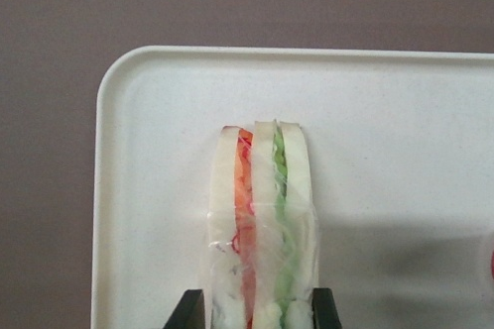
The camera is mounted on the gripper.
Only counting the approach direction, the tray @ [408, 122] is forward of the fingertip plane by 7 centimeters.
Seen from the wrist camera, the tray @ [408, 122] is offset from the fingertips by 8 centimeters right.
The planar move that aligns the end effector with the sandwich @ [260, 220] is 0 centimeters right and 3 centimeters up.
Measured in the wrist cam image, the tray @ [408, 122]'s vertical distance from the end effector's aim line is 7 centimeters up.
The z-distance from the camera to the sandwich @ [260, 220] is 15 centimeters.
